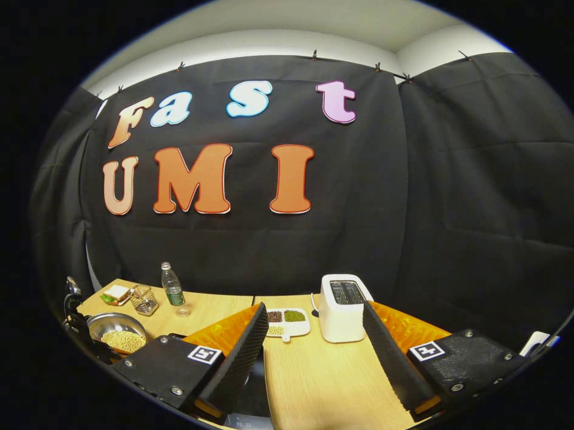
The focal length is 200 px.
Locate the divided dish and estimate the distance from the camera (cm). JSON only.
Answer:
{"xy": [287, 322], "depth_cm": 53.5}

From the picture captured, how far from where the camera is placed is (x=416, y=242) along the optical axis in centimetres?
76.7

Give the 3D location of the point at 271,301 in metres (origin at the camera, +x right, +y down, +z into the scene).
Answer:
(-0.069, 0.382, 0.690)

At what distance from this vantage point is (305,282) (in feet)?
2.79

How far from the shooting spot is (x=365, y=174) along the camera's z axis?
0.84 meters

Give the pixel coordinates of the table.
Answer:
[317, 373]

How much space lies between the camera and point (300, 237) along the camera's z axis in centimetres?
83.6

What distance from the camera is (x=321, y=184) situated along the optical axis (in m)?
0.83

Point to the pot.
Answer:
[118, 334]

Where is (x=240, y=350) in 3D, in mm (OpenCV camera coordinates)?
(-29, 82, 79)

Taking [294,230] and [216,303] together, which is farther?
[294,230]

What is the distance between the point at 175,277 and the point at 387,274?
97.4 cm

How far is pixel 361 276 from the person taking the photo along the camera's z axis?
2.852 feet

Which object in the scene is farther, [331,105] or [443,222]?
[331,105]

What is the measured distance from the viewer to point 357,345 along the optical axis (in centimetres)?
39.7

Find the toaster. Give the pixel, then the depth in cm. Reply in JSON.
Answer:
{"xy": [343, 307], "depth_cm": 38.9}

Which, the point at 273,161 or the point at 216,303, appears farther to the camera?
the point at 273,161

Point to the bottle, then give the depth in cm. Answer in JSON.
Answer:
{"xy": [170, 289], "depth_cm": 52.8}

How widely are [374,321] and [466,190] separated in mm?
837

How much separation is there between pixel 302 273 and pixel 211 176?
0.63 meters

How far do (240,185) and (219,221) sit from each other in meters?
0.19

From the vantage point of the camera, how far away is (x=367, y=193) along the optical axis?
84.6 cm
